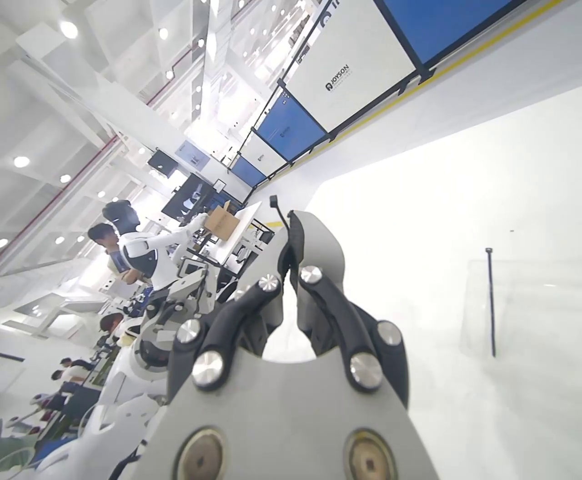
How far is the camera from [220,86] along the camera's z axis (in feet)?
18.758

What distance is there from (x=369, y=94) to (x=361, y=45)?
47.3cm

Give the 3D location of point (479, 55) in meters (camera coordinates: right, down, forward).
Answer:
(1.342, -1.274, 1.486)

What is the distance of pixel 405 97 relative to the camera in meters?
1.983

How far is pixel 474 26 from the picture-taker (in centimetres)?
153.6

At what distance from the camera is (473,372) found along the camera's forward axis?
7.67 inches

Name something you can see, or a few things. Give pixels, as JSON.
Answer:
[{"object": "spare zip tie", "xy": [491, 292]}, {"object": "black zip tie", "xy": [276, 205]}]

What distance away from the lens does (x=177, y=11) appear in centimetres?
468.4

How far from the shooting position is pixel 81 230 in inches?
221.62

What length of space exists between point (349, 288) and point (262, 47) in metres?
7.276

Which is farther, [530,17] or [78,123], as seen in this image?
[78,123]

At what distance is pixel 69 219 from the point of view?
5.430 m

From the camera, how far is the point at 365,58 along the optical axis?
203.4 centimetres

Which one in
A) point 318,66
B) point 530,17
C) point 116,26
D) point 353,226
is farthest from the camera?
point 116,26

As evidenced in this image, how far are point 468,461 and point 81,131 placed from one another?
743.2cm

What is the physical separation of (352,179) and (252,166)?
4.379 metres

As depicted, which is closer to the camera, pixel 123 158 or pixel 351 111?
pixel 351 111

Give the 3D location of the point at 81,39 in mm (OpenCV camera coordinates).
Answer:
(-4292, -3814, 3972)
